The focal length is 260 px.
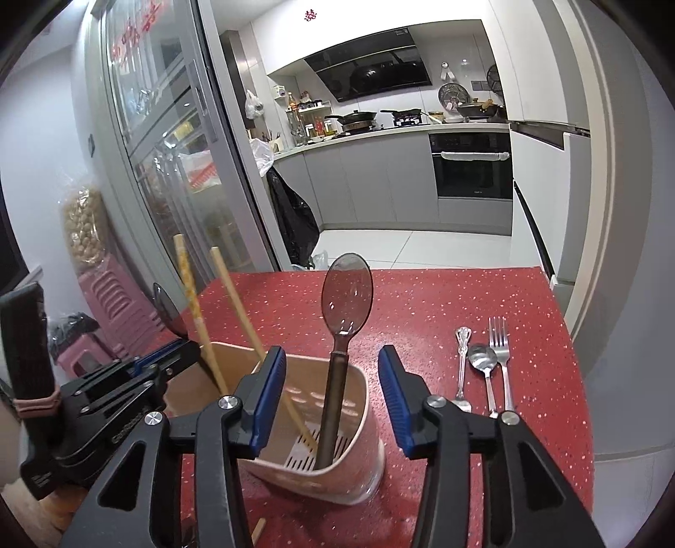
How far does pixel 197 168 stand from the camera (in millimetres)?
655

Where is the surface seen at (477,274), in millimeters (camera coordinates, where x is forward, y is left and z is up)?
(410, -260, 24)

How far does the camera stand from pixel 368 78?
1.69 meters

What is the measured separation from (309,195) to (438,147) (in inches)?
47.10

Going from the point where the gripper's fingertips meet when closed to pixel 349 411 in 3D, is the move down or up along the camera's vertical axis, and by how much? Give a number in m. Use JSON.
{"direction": "down", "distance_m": 0.064}

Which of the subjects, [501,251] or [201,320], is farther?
[501,251]

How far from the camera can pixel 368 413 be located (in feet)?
0.42

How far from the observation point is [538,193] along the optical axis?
1.594 ft

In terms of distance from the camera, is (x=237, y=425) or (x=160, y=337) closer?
(x=237, y=425)

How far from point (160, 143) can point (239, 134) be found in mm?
354

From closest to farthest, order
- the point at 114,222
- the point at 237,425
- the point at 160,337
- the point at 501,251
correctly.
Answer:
the point at 237,425 < the point at 160,337 < the point at 114,222 < the point at 501,251

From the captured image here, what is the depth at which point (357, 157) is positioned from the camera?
1.79 meters

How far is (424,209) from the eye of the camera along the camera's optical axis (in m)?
1.76

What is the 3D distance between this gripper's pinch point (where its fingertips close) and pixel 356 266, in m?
0.06

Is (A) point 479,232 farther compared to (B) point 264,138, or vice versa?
(B) point 264,138

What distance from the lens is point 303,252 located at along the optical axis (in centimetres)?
97.5

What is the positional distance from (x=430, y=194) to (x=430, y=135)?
16.97 inches

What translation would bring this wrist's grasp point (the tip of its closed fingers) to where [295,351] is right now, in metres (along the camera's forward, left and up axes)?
(0.244, 0.052, -0.057)

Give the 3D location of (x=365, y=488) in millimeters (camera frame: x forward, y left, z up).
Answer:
(167, -29, -166)

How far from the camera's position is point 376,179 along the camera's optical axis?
5.979 ft

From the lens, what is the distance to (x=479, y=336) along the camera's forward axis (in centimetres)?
29.9

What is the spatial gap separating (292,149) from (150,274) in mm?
1565

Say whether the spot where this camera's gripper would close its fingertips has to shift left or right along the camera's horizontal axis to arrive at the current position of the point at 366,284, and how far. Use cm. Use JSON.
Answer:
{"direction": "right", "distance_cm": 2.1}

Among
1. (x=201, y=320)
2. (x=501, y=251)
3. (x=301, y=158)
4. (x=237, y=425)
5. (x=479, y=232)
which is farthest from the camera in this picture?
(x=301, y=158)

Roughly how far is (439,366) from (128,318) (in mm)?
1552

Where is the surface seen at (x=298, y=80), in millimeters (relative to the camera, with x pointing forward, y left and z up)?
(1959, 316, 2059)

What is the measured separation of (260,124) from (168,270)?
175.3 centimetres
